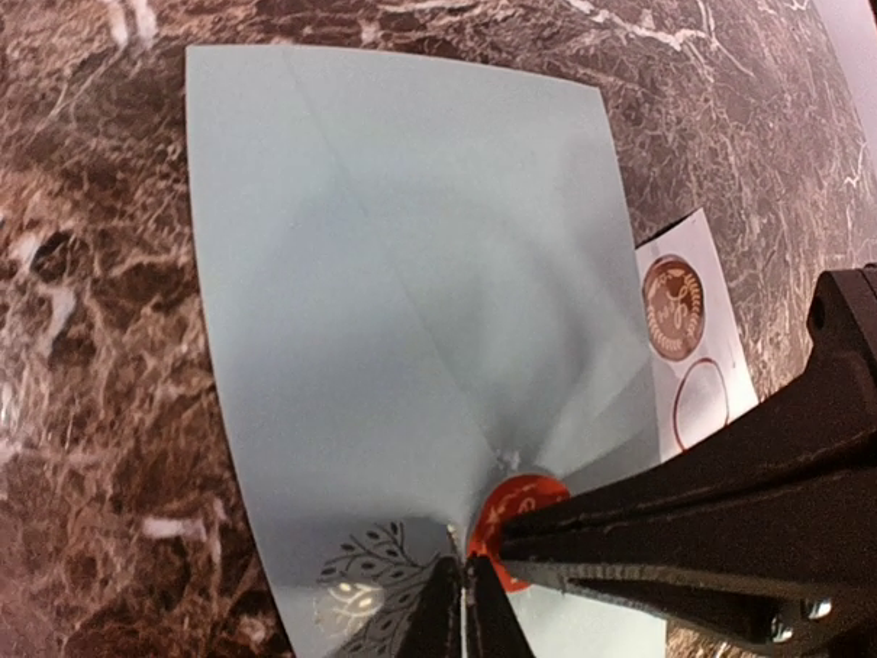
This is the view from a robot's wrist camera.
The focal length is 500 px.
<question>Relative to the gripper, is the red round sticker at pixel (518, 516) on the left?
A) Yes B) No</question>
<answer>B</answer>
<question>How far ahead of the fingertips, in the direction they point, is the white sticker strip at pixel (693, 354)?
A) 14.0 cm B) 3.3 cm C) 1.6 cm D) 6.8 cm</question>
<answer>D</answer>
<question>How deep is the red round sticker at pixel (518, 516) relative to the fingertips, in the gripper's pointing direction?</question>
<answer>0.8 cm.</answer>
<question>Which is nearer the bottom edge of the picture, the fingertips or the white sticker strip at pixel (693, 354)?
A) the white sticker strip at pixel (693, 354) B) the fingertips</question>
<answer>B</answer>
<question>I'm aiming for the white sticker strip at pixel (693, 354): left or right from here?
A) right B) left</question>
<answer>A</answer>
